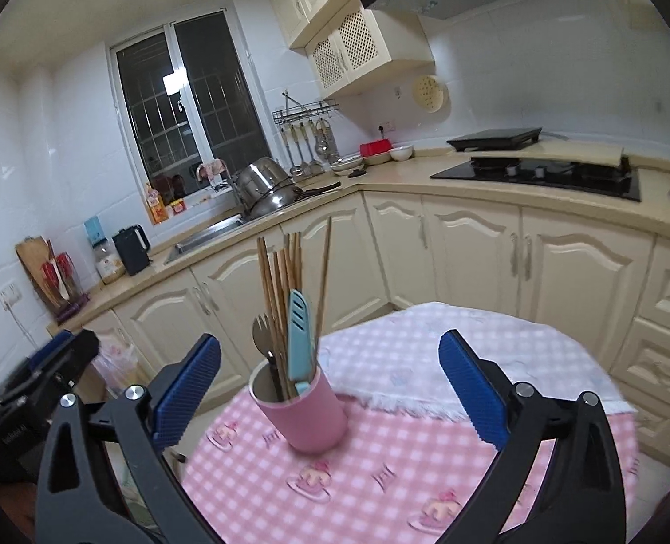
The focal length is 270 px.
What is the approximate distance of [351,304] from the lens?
1.456 metres

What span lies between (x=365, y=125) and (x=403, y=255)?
1134mm

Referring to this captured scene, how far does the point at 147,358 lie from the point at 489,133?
1.732 metres

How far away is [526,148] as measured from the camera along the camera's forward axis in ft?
2.134

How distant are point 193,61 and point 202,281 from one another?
1.454 metres

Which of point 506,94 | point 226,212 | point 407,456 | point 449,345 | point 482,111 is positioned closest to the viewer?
point 449,345

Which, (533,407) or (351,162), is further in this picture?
(351,162)

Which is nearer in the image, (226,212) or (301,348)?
(301,348)

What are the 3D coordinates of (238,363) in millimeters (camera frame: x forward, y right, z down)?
(1246, -476, 456)

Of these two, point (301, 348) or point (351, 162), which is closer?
point (301, 348)

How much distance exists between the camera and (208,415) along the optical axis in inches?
47.77

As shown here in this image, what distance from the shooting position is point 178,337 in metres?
1.068

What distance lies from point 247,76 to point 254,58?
14.0cm

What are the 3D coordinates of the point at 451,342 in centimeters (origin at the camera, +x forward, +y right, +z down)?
(10.3, 4.7, 2.9)

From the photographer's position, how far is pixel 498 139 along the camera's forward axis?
0.670 metres

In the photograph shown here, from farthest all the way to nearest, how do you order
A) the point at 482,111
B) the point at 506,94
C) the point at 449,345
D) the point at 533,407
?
the point at 482,111, the point at 506,94, the point at 449,345, the point at 533,407

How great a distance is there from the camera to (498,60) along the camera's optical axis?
0.768 meters

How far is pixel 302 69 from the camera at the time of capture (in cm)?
147.0

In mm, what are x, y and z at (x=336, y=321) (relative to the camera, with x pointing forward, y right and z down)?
(1441, 9, 260)

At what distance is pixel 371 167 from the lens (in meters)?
1.605

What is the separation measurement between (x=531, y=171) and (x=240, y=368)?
57.80 inches

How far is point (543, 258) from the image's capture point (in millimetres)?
594

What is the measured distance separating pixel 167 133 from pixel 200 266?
99.6cm
